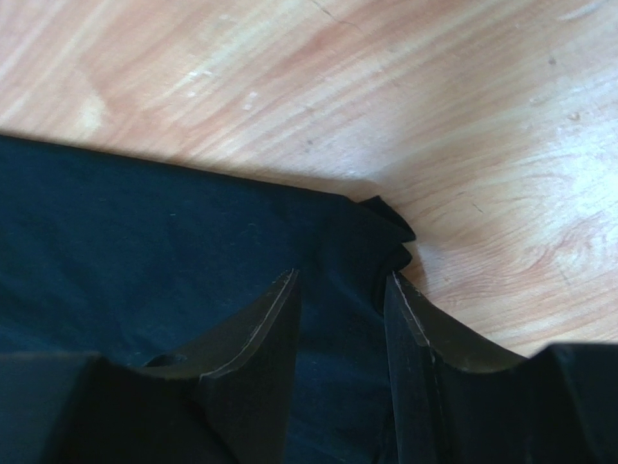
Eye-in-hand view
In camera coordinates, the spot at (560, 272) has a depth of 14.4 centimetres.
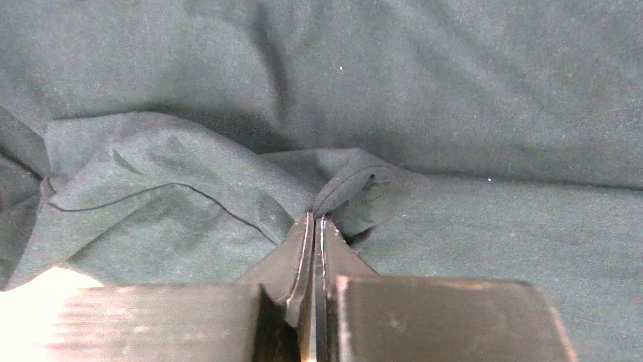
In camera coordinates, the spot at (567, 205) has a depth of 16.9 centimetres.
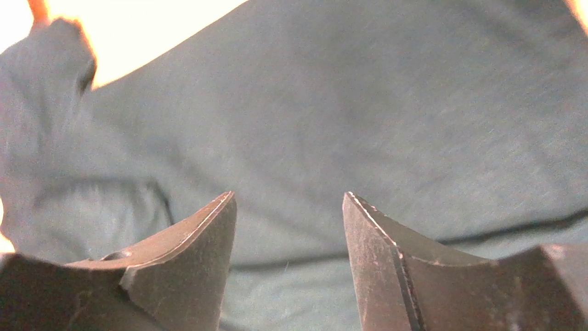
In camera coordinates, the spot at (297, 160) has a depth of 27.4 centimetres.
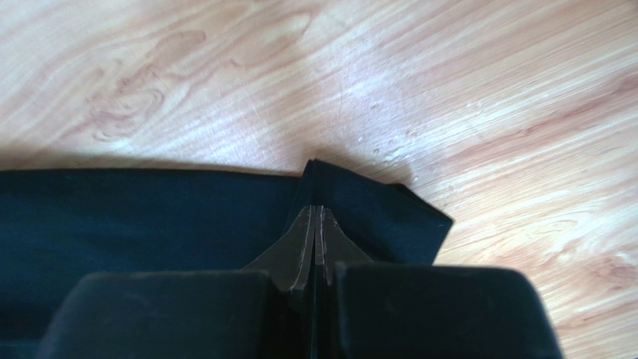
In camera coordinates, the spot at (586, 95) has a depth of 17.8 centimetres.
